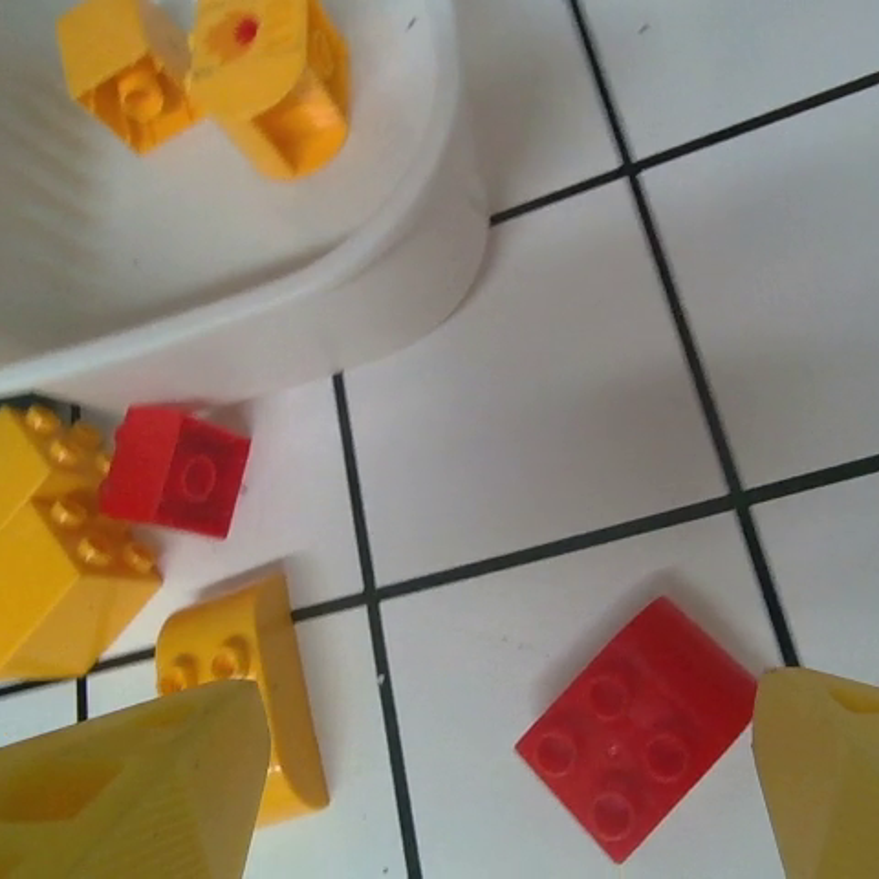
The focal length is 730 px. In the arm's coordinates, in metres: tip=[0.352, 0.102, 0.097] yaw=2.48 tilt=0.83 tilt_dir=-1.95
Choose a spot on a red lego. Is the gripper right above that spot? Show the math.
Red lego: at (656, 709)
Where the gripper would land: (601, 701)
Error right in the image: about 0.011 m
Error up in the image: about -0.001 m
Image right, in the arm's axes = (cos(yaw), sin(yaw)) = (cos(2.48), sin(2.48)) = (-0.789, 0.614)
Image up, in the arm's axes = (-sin(yaw), cos(yaw)) = (-0.614, -0.789)
Move = error right * image right + error up * image up = 0.011 * (-0.789, 0.614) + (-0.001) * (-0.614, -0.789) = (-0.008, 0.008) m
Goal = tip + move = (0.352, 0.102) + (-0.008, 0.008) = (0.344, 0.110) m
Length of the move = sqrt((-0.008)^2 + 0.008^2) = 0.011 m
Lined up (within 0.02 m)? 0.011 < 0.02, so yes
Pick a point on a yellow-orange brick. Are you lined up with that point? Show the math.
Yellow-orange brick: at (240, 632)
Where the gripper would land: (601, 701)
Error right in the image: about -0.091 m
Error up in the image: about 0.018 m
Image right, in the arm's axes = (cos(yaw), sin(yaw)) = (cos(2.48), sin(2.48)) = (-0.789, 0.614)
Image up, in the arm's axes = (-sin(yaw), cos(yaw)) = (-0.614, -0.789)
Move = error right * image right + error up * image up = -0.091 * (-0.789, 0.614) + 0.018 * (-0.614, -0.789) = (0.061, -0.070) m
Goal = tip + move = (0.352, 0.102) + (0.061, -0.070) = (0.413, 0.032) m
Length of the move = sqrt(0.061^2 + (-0.070)^2) = 0.093 m
Lined up (within 0.02 m)? 0.093 >= 0.02, so no
